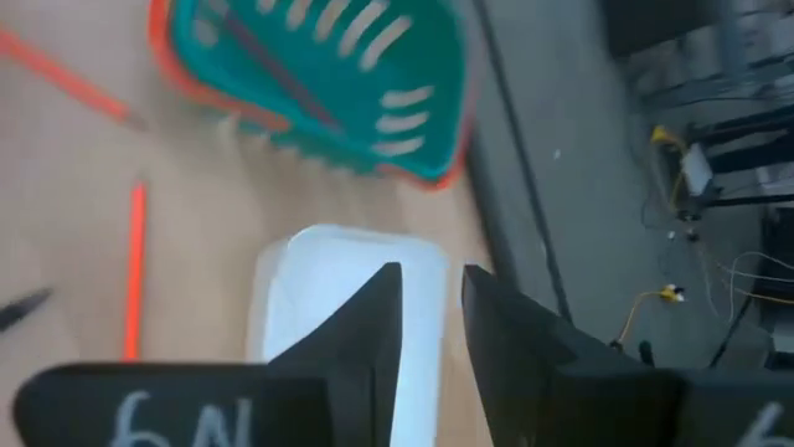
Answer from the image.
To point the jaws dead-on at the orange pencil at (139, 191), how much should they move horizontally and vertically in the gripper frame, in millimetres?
You'd move 192 millimeters to the left and 23 millimeters down.
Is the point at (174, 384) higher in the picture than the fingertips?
No.
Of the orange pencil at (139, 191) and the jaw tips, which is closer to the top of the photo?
The orange pencil at (139, 191) is closer to the top edge than the jaw tips.
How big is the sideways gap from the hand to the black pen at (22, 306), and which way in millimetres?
About 236 millimeters to the left.
